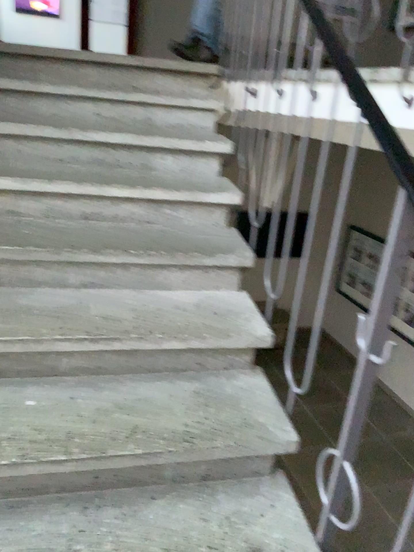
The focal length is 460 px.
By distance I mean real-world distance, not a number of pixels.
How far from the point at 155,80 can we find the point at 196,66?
0.78ft

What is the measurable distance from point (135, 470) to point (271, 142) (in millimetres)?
3468

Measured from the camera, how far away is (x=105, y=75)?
2.48 meters

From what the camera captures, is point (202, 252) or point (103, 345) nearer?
point (103, 345)

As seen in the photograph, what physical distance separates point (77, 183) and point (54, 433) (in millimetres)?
1057

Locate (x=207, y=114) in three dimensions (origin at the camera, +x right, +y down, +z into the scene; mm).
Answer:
(4, -793, 2342)

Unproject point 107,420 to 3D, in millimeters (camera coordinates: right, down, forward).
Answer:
(-267, 409, 1249)

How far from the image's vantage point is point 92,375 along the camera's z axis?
143 centimetres

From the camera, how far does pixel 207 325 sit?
1.48 meters

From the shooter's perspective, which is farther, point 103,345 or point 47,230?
point 47,230

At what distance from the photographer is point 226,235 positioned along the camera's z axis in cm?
183

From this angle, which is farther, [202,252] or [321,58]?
[321,58]

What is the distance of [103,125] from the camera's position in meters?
2.22

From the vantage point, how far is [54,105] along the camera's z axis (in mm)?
2236

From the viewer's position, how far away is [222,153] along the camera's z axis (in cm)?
219

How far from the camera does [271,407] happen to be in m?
1.38

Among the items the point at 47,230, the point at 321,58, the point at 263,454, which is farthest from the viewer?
the point at 321,58

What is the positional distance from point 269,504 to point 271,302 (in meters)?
0.60

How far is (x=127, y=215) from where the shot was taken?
184 cm

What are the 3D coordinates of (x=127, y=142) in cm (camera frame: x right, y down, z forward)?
(-35, -56, 203)

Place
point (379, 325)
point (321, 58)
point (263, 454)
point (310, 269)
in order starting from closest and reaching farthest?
1. point (379, 325)
2. point (263, 454)
3. point (310, 269)
4. point (321, 58)

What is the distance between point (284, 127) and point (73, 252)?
1600 millimetres

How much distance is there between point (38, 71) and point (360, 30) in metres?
1.60
